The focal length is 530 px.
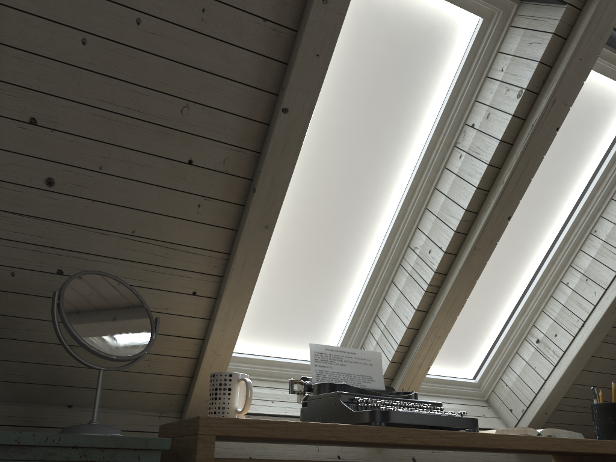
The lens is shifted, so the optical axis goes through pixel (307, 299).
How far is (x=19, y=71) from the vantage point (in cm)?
93

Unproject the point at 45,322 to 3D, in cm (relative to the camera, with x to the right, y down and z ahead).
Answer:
(-59, 5, 119)

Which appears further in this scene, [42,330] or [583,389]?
[583,389]

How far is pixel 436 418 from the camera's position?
1150 millimetres

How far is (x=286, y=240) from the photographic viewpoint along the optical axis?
5.08ft

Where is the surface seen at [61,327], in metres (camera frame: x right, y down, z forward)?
(-0.57, 0.06, 1.21)

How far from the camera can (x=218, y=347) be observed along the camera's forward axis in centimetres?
132

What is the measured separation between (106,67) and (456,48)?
35.6 inches

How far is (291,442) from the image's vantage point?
1.20m

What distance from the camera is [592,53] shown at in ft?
3.89

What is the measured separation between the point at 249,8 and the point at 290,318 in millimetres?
936

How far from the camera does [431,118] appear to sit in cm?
148

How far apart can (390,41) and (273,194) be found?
1.79ft

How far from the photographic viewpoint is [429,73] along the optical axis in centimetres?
141

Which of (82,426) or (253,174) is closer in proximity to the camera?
(82,426)

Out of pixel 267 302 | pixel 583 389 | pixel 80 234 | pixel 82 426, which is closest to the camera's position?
pixel 82 426

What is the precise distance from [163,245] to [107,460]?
1.68ft

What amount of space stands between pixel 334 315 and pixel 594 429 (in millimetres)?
836

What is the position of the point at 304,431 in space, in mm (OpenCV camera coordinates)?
(-6, 248, 1001)

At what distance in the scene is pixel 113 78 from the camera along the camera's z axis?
3.23 feet

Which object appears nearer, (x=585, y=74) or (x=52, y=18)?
(x=52, y=18)

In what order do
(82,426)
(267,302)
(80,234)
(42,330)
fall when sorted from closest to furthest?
(82,426), (80,234), (42,330), (267,302)

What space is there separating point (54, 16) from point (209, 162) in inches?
14.4
